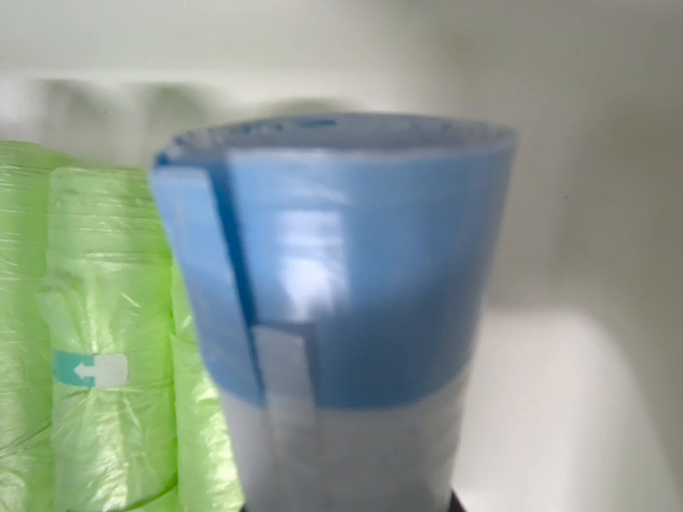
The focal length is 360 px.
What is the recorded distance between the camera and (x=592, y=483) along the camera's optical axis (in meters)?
0.126

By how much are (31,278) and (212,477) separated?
0.092 meters

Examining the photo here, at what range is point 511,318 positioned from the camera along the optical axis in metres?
0.130

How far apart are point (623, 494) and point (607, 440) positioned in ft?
0.069

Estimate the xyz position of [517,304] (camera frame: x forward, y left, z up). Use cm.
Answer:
(12.9, -6.4, -1.7)

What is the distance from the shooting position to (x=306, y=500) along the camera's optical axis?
0.164ft

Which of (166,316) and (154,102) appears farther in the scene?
(154,102)

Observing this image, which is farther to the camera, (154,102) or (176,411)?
(154,102)

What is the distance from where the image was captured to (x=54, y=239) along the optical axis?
0.393 feet

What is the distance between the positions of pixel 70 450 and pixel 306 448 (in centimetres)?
11.7

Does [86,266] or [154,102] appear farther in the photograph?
[154,102]

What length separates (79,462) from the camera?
12.1 centimetres

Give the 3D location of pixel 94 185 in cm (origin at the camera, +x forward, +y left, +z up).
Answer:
(11.9, 7.7, 2.1)

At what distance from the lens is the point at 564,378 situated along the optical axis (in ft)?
0.413

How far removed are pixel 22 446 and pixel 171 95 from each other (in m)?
0.135

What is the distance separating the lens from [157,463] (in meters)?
0.121

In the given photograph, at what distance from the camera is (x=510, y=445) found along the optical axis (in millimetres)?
132

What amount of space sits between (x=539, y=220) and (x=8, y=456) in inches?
8.14

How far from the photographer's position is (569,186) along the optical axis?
0.123 metres

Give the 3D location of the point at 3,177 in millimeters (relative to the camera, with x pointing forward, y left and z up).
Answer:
(132, 117, 25)
